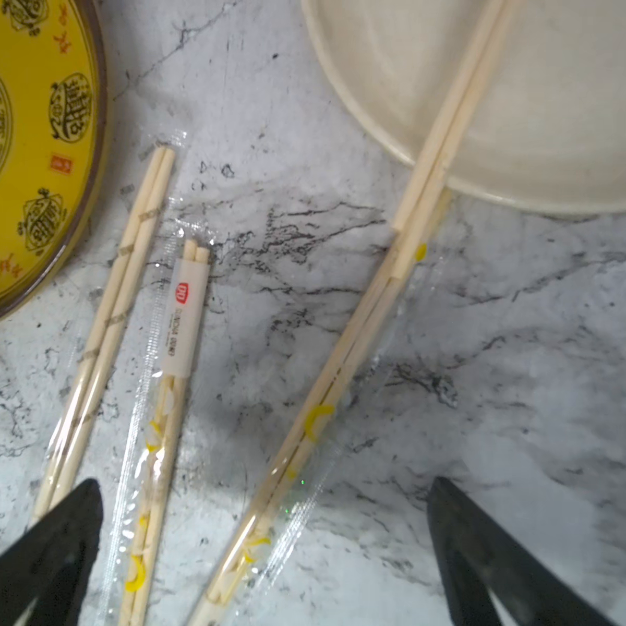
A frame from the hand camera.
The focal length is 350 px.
(1) How do I reposition the tool tip sideways and up or down so it's aimed at the white plate at pixel (590, 136)? A rough figure will do.
Solution: 96 millimeters to the right, 83 millimeters up
(2) By how much should the gripper move forward to bring its tips level with the white plate at pixel (590, 136)? A rough figure will do.
Solution: 52 millimeters
